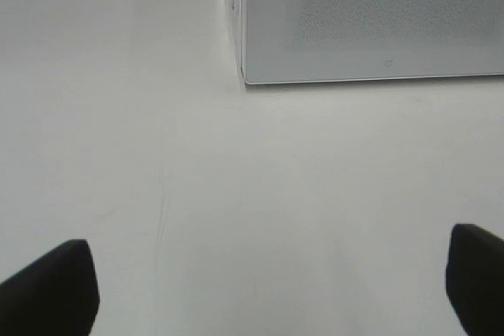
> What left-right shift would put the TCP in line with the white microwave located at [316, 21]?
With respect to the gripper tips, the lateral displacement of the white microwave is 5.0 cm right.
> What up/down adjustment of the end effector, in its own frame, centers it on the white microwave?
In the wrist view, the vertical jog that puts the tool tip in line with the white microwave is 4.0 cm up.
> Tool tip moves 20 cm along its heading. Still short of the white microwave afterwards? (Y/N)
Y.
